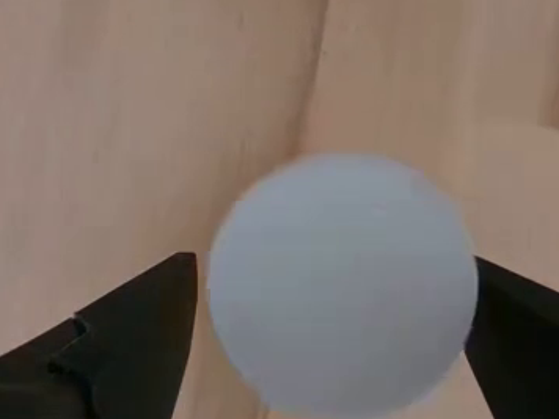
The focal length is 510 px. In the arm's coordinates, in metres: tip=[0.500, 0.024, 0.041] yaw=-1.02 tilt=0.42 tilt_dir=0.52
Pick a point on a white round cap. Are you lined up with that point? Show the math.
White round cap: at (343, 270)
Going straight down, the gripper lands at: (332, 273)
Gap right in the image ≈ -0.002 m
Gap up in the image ≈ 0.003 m
Image right, in the arm's axes = (cos(yaw), sin(yaw)) = (cos(-1.02), sin(-1.02)) = (0.523, -0.852)
Image up, in the arm's axes = (-sin(yaw), cos(yaw)) = (0.852, 0.523)
Move = gap right × image right + gap up × image up = -0.002 × (0.523, -0.852) + 0.003 × (0.852, 0.523) = (0.002, 0.003) m
Goal = tip + move = (0.500, 0.024) + (0.002, 0.003) = (0.502, 0.027) m
Distance to move = √(0.002² + 0.003²) = 0.004 m
Lined up (within 0.02 m)? 0.004 < 0.02, so yes
